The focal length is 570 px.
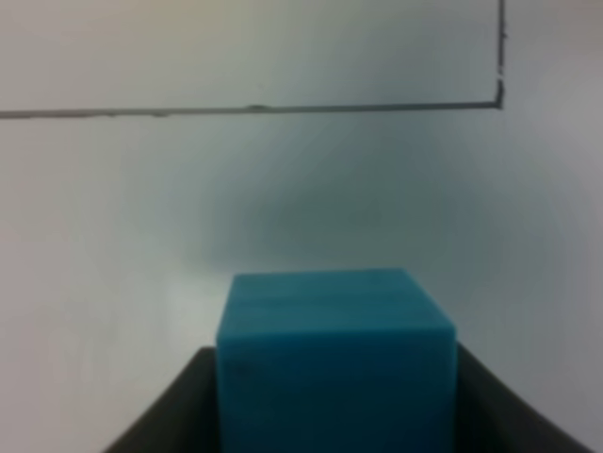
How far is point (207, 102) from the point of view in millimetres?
222

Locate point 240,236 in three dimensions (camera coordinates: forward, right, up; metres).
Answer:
(0.227, -0.025, -0.004)

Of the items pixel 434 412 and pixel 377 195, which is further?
pixel 377 195

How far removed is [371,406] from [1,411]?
0.633 feet

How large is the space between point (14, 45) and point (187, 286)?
113mm

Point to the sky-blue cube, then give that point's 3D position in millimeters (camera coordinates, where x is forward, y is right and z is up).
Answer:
[335, 362], at (100, 6, -23)

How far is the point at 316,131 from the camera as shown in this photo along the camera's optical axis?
224 millimetres

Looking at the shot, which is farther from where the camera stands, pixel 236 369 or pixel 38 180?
pixel 38 180

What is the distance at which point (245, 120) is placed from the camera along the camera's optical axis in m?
0.223

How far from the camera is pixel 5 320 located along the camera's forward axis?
0.230m

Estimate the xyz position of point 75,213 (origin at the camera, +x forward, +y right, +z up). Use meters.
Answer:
(0.227, -0.089, 0.005)

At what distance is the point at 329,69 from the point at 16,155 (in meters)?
0.125

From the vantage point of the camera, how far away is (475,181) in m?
0.226

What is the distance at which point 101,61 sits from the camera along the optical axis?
0.724ft

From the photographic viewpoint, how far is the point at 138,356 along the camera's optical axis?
232mm

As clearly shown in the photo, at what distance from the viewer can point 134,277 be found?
0.229 metres
